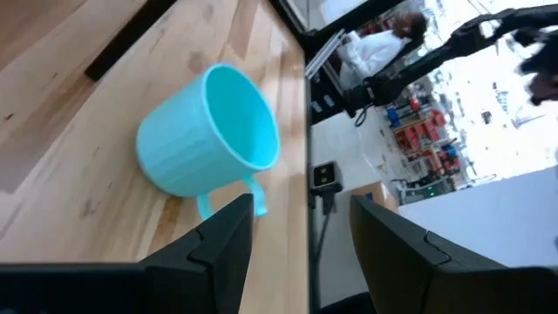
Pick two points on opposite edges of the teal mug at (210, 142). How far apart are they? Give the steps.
Physical size ≈ 11.0 cm
Edge pixels: (174, 94), (264, 214)
Size in pixels = sqrt((264 - 174)^2 + (214 - 94)^2) = 150 px
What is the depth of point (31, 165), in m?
0.171
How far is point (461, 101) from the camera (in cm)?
397.4
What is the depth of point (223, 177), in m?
0.206
